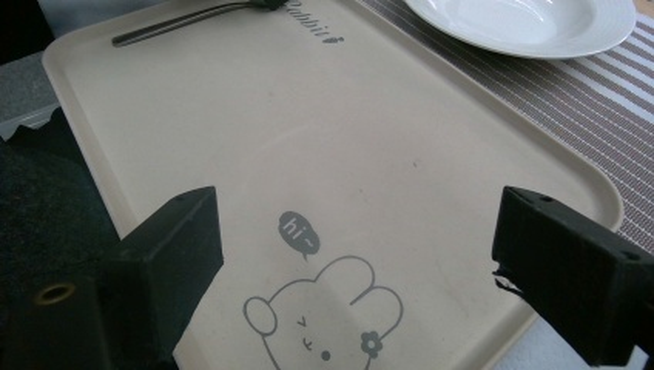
camera to point [369, 153] distance pls
Give it in millimetres.
Answer:
235 mm
Please report the distance between the lens and point [441, 336]. Give it in millimetres.
Answer:
172 mm
farther from camera: point [327, 302] than point [500, 88]? Answer yes or no.
Answer:
no
Distance of point [583, 96] from the lens? Give it in millimetres.
Answer:
275 mm
What distance is point [188, 70] from the camera at? Give it in millimetres.
Answer:
277 mm
